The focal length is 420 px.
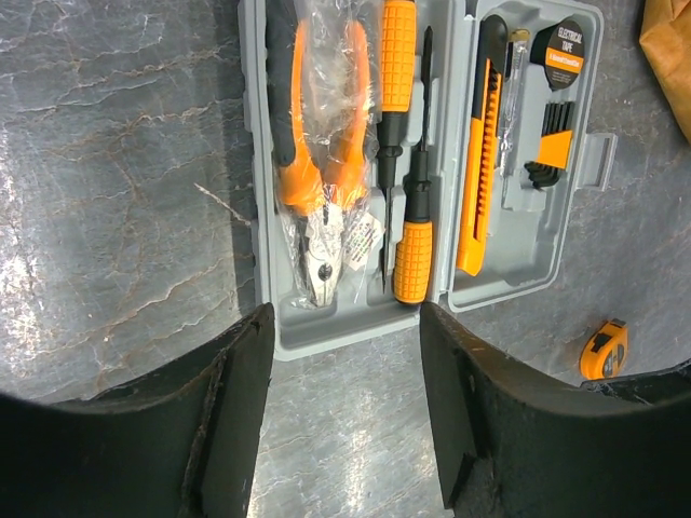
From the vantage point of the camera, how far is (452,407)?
102mm

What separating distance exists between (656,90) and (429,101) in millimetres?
283

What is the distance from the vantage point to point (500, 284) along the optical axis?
12.49 inches

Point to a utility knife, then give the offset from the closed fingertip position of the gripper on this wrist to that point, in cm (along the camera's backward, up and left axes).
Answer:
(475,183), offset (-11.7, 6.8, -8.0)

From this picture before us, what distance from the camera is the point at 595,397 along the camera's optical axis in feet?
0.229

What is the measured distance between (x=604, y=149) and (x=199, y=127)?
0.277 meters

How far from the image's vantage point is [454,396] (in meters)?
0.101

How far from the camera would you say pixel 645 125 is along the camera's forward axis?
391mm

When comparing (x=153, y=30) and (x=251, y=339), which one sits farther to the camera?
(x=153, y=30)

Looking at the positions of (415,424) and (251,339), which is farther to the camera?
(415,424)

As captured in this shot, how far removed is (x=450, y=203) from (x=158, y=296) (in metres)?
0.175

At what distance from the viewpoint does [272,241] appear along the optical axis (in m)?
0.210

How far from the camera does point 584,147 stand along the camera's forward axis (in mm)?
312

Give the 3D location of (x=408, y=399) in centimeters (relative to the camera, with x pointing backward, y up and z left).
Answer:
(-33.4, -11.0, -4.5)

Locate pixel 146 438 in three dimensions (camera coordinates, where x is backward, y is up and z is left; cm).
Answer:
(-5.6, -2.4, 2.7)

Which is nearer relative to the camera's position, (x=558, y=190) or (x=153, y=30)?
(x=153, y=30)

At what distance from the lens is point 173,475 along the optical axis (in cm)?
6.5

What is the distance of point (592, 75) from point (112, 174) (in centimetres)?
31.0
